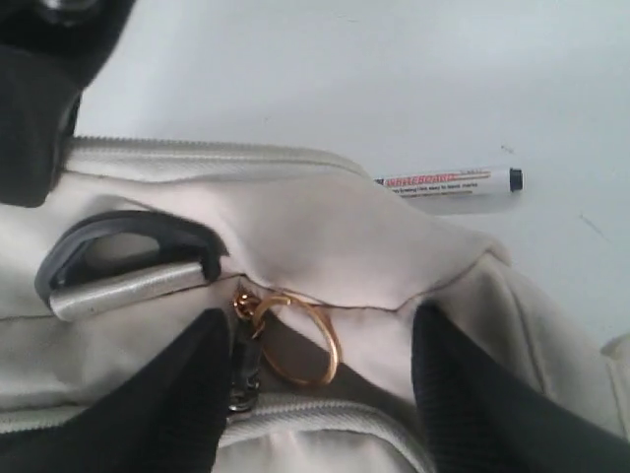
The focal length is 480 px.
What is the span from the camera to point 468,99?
32.6 cm

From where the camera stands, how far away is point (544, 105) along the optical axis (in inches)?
12.08

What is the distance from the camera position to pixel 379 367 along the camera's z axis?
0.415 feet

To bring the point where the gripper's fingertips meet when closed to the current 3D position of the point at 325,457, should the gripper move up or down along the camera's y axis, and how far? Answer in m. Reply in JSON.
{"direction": "down", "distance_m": 0.031}

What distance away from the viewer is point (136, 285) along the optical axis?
0.432 ft

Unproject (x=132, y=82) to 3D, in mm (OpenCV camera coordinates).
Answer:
(-176, -129, 475)

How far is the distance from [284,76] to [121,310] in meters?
0.297

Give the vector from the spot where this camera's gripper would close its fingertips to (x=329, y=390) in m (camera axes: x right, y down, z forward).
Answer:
(0.003, 0.017, 0.016)

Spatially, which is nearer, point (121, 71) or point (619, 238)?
point (619, 238)

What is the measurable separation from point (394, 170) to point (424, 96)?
0.204 ft

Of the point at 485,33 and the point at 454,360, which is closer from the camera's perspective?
the point at 454,360

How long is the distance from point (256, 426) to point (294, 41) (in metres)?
0.355

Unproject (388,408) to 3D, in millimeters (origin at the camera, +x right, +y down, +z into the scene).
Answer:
(20, 52, 131)

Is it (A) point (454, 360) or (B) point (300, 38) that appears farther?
(B) point (300, 38)

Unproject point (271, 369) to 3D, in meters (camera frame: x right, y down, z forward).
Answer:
(-0.012, 0.045, 0.142)

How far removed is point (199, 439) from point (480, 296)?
0.069 metres

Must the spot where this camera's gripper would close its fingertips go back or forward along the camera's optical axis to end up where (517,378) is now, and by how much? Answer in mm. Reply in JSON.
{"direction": "back", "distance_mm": 35}

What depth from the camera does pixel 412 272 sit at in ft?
0.391

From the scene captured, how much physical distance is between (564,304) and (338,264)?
18.0cm

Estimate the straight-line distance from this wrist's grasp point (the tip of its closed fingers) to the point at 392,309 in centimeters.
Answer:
2.0

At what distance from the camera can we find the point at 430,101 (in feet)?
1.103

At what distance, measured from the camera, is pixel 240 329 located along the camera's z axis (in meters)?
0.146

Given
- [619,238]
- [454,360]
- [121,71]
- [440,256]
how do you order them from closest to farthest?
[454,360] < [440,256] < [619,238] < [121,71]

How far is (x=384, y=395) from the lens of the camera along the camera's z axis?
131mm

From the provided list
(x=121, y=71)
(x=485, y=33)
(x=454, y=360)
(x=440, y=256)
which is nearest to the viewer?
(x=454, y=360)

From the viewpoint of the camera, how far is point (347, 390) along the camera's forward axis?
134 mm

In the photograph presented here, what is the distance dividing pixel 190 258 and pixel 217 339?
0.039m
